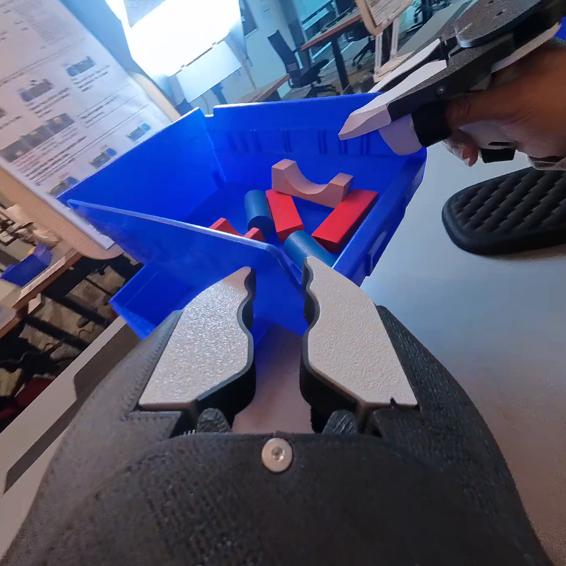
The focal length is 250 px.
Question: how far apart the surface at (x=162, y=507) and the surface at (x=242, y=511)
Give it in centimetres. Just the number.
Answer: 1.4

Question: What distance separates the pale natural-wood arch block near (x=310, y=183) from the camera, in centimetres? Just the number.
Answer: 29.8

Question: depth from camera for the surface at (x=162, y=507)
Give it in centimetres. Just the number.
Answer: 4.3

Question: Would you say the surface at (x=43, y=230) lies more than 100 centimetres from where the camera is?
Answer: Yes.

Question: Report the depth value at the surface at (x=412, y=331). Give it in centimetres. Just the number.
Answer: 28.2

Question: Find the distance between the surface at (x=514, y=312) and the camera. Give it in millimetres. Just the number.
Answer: 249

